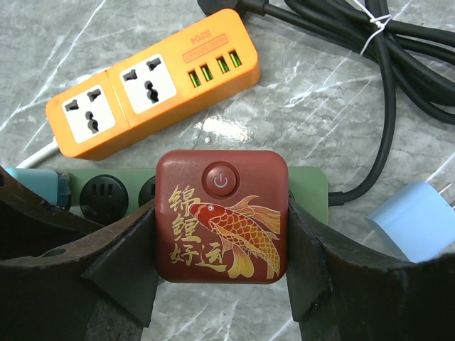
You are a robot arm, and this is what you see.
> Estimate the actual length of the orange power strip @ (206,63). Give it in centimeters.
Around 15.7 centimeters
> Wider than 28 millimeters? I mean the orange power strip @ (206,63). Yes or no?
Yes
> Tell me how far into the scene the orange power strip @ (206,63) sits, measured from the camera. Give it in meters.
Around 0.194 meters
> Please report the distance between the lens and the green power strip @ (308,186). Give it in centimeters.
Around 19.0 centimeters
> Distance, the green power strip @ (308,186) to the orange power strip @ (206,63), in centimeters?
Around 11.0 centimeters
